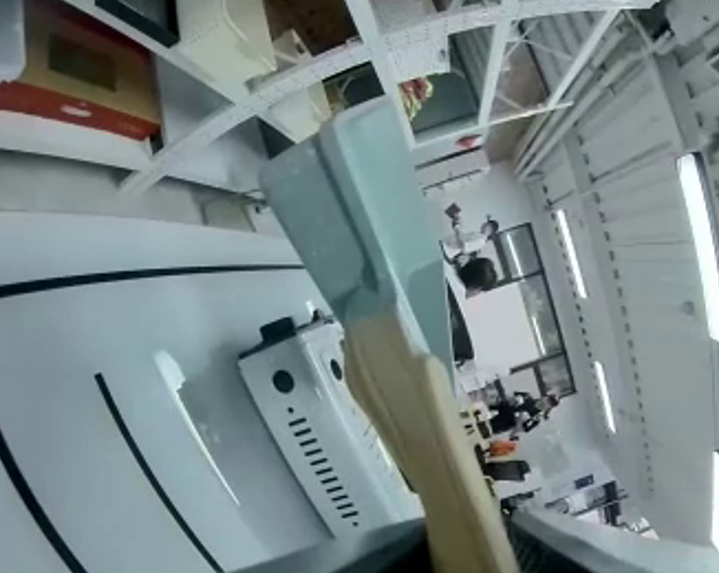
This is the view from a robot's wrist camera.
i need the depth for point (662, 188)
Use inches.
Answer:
~83.7 inches
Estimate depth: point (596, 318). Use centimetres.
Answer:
~362.9 centimetres
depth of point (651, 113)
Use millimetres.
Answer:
~2001 millimetres
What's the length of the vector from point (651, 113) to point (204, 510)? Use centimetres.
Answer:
~344.7 centimetres
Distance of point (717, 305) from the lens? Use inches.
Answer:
~49.3 inches
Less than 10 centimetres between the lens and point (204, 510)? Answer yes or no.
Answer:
No
